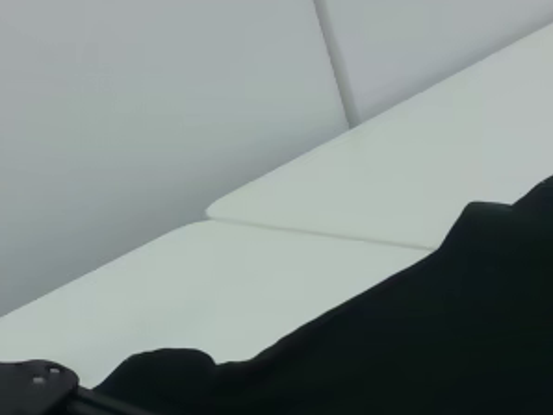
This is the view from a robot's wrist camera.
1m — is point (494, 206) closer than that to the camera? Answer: yes
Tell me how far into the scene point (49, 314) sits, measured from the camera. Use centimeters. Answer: Around 74.7cm.
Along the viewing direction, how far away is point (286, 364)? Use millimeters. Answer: 544mm, roughly.
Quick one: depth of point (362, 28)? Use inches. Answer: The camera is 38.4in from point (362, 28).
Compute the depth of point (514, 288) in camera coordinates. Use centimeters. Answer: I'd say 55.6cm.
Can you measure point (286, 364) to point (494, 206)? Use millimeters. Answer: That's roughly 181mm.
